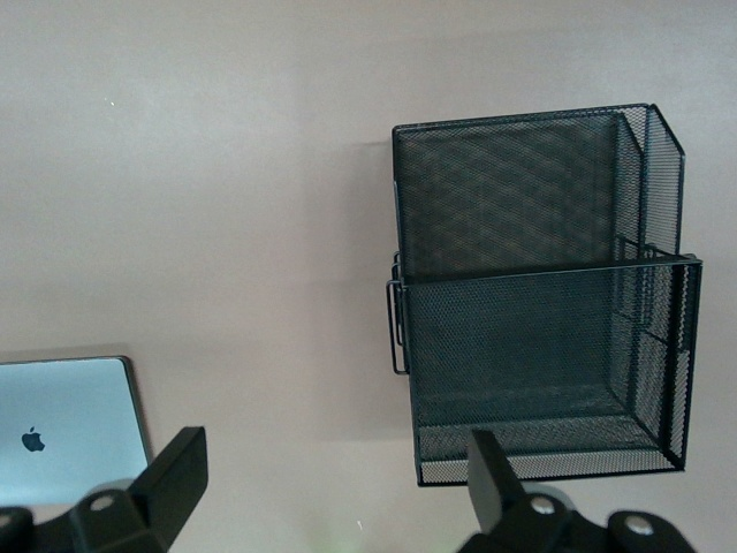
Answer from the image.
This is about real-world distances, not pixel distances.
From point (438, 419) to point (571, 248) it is 25.6 cm.
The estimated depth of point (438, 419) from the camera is 53.8 cm.
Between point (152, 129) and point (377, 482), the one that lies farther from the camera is point (377, 482).
